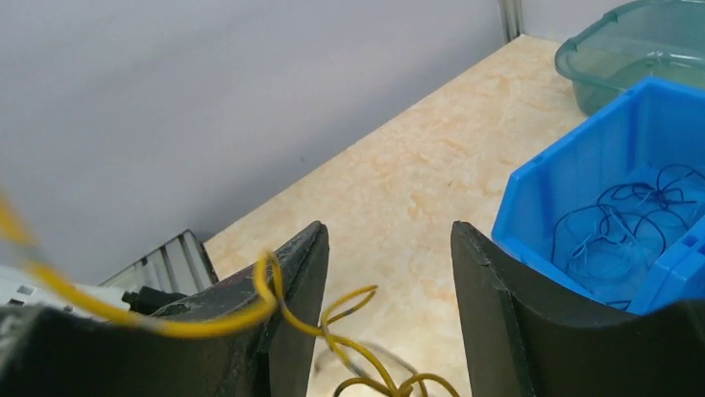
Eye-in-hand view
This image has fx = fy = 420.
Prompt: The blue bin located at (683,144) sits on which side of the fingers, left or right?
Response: right

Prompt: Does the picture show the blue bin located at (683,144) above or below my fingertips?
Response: above

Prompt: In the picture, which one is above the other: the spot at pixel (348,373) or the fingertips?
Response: the fingertips

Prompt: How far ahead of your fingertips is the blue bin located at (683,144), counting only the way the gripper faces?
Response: approximately 222 mm

